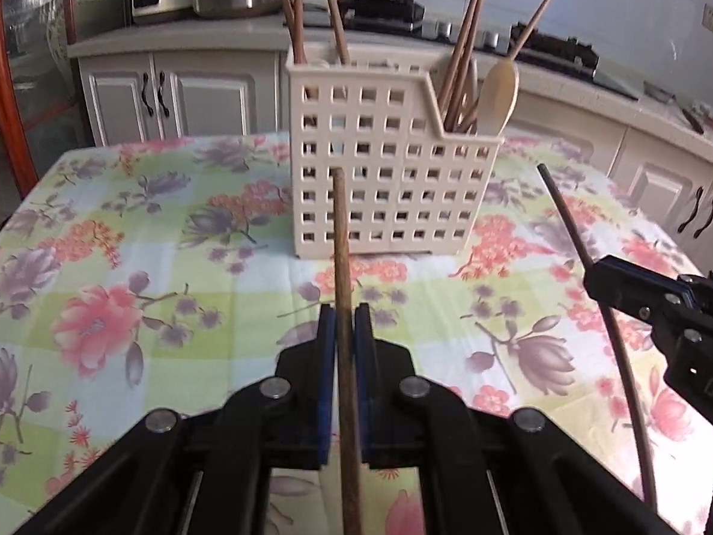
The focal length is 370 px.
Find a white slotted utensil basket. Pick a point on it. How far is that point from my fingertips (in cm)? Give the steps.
Where the fingertips would meet: at (344, 322), depth ≈ 13.1 cm
White slotted utensil basket: at (368, 115), depth ≈ 21.8 cm
Ahead = object depth - fingertip depth = 21.8 - 13.1 = 8.7 cm
Right of the fingertips ≈ 1.5 cm
Down from the fingertips ≈ -10.1 cm
Distance = sqrt(ahead^2 + right^2 + down^2) = sqrt(8.7^2 + 1.5^2 + (-10.1)^2) = 13.4 cm
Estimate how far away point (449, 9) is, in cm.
103.4
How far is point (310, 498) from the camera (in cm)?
14.8
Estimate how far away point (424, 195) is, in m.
0.265
